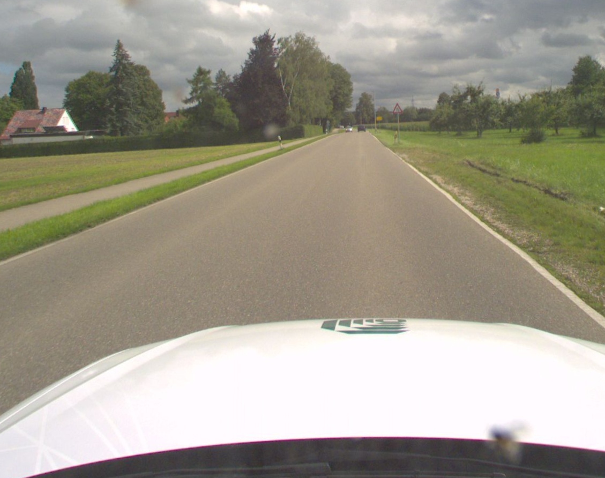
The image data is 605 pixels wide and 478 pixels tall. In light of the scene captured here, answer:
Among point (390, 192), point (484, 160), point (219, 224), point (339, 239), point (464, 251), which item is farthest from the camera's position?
point (484, 160)

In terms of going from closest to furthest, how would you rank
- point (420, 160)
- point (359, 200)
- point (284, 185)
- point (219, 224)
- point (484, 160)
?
point (219, 224), point (359, 200), point (284, 185), point (484, 160), point (420, 160)

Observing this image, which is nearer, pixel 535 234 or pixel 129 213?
pixel 535 234

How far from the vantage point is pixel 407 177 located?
47.9ft

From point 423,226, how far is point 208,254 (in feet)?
10.4

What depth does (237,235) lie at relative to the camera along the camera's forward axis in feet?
25.2

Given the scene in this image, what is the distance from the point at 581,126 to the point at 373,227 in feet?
196

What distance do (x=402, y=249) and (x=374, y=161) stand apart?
14.6 metres

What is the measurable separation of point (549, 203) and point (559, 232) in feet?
7.73

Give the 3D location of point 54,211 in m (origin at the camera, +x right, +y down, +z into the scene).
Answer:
(-6.50, -0.82, 14.78)

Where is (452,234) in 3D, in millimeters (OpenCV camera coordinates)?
(2083, -58, 7134)

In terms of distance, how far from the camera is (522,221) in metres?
7.95

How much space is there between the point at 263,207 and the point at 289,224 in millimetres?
1918

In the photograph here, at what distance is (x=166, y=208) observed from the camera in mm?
10943

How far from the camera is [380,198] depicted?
1064 centimetres

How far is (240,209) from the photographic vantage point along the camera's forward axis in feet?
32.7

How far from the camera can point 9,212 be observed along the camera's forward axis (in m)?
15.5

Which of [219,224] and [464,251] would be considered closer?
[464,251]

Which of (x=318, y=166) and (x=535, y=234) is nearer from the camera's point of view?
(x=535, y=234)

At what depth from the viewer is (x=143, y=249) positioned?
7.16 meters

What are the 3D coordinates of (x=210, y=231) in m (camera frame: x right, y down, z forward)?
(-1.31, -0.14, 8.03)

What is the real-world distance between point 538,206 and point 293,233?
4.57 metres

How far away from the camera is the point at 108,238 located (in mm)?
8269
